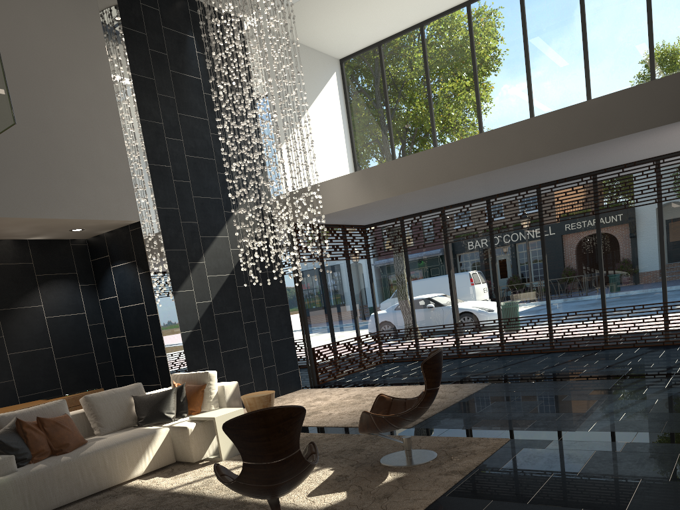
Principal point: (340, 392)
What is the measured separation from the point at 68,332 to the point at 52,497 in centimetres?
374

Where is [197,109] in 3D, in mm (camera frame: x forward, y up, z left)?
(8198, 4047, 2039)

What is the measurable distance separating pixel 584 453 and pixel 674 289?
5.64m

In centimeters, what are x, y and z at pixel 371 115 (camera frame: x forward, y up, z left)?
(1090, 528, -60)

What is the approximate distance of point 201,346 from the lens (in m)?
8.16

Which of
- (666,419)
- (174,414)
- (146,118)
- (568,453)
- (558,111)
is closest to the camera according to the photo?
(568,453)

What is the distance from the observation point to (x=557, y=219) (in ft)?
30.6

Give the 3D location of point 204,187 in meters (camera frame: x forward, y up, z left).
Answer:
(8.27, 2.96, 1.95)

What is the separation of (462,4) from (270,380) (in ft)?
23.0

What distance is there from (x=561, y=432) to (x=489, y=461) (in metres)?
0.93

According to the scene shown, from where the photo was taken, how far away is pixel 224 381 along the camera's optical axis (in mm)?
8490

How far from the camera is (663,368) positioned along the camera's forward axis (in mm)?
7194

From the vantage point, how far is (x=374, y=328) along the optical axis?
11.8 metres

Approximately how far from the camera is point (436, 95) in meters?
10.1

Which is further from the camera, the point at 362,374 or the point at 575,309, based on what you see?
the point at 362,374

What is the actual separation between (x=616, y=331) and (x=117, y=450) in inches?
303

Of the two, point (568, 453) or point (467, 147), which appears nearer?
point (568, 453)

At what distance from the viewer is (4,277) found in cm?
727

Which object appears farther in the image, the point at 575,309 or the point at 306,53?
the point at 306,53

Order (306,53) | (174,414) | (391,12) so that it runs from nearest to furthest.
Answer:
(174,414) → (391,12) → (306,53)

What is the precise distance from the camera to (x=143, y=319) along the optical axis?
780 centimetres

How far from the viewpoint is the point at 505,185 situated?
9.00m

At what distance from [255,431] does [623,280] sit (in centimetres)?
795
